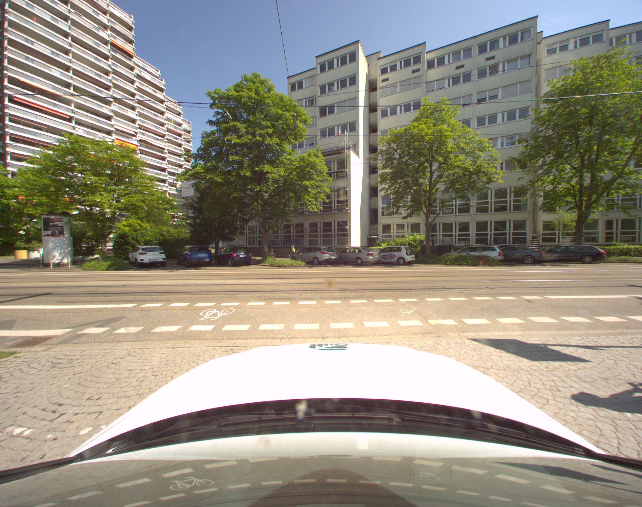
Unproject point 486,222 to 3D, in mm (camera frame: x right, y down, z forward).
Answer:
(21426, -3892, 32027)

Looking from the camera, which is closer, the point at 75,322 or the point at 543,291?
the point at 75,322

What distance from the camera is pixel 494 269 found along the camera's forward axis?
14426 mm

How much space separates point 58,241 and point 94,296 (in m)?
17.2

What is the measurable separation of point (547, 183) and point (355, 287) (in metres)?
28.1

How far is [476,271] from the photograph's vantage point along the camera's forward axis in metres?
13.1

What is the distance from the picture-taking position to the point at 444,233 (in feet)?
115

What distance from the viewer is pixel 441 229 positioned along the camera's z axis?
1195 inches

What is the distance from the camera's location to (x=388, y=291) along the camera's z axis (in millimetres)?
7856

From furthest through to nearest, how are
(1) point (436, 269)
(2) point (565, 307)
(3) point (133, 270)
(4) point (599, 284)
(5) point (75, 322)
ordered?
(3) point (133, 270), (1) point (436, 269), (4) point (599, 284), (2) point (565, 307), (5) point (75, 322)

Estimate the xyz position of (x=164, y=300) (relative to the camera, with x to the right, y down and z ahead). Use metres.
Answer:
(-4.77, 1.40, 7.12)

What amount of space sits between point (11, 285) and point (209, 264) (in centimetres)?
944

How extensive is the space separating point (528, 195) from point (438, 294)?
28120 millimetres

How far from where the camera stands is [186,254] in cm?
1724

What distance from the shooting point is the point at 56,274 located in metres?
14.0

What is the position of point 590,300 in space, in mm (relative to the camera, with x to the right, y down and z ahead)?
(7085, 1273, 6413)

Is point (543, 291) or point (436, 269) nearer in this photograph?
point (543, 291)

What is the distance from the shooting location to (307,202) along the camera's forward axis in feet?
64.9

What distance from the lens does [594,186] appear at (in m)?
21.0

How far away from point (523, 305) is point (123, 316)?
965cm

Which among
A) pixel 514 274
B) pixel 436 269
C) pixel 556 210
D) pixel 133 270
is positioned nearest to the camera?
pixel 514 274

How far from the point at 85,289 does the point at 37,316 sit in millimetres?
3643

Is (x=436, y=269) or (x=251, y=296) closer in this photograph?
(x=251, y=296)
